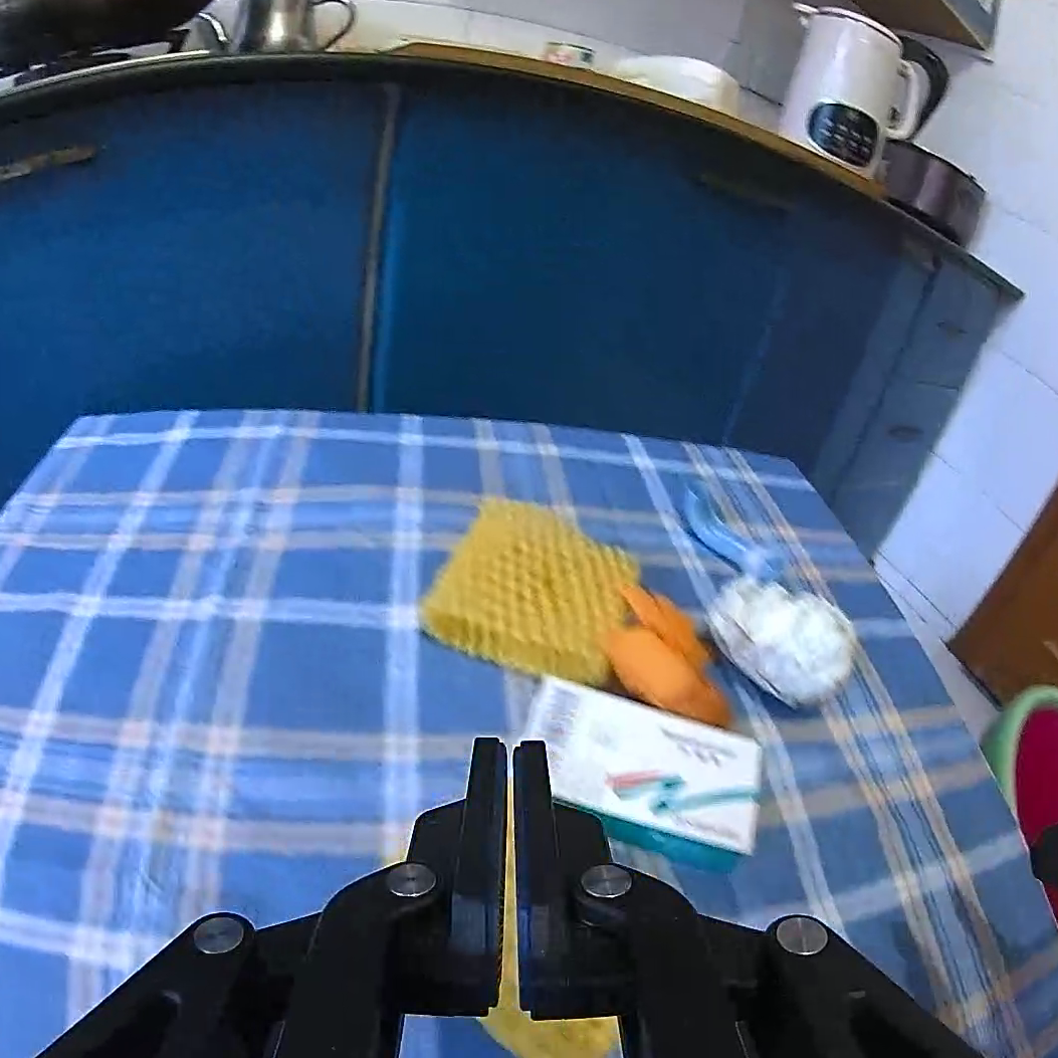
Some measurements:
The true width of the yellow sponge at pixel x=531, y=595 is 7.8 cm.
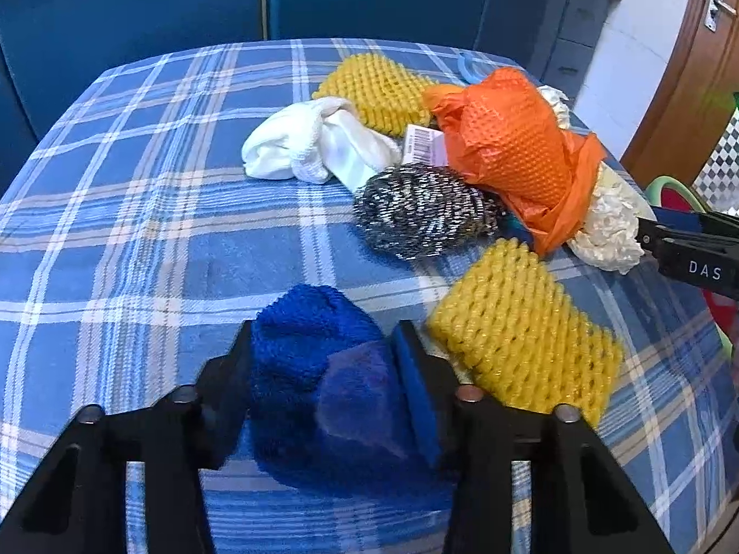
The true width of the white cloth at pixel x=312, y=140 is 4.7 cm.
